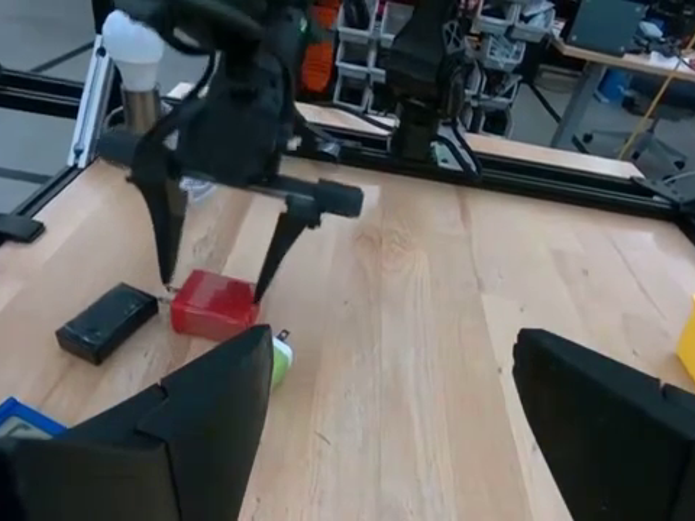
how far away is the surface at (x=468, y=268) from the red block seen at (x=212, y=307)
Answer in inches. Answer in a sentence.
Going straight from the red block seen at (x=212, y=307) to the surface at (x=468, y=268) covers 10.0 inches.

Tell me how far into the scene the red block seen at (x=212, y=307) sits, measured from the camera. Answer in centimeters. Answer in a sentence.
The red block seen at (x=212, y=307) appears at a camera distance of 33.4 centimeters.

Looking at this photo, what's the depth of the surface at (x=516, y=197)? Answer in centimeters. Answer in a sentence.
The depth of the surface at (x=516, y=197) is 59.7 centimeters.

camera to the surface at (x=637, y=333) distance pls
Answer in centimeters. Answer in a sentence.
In camera coordinates, the surface at (x=637, y=333) has a depth of 42.5 centimeters.

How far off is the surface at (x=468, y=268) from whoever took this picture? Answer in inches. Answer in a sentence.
Seen from the camera, the surface at (x=468, y=268) lies at a depth of 18.2 inches.

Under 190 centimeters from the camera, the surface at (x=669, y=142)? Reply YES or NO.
NO.

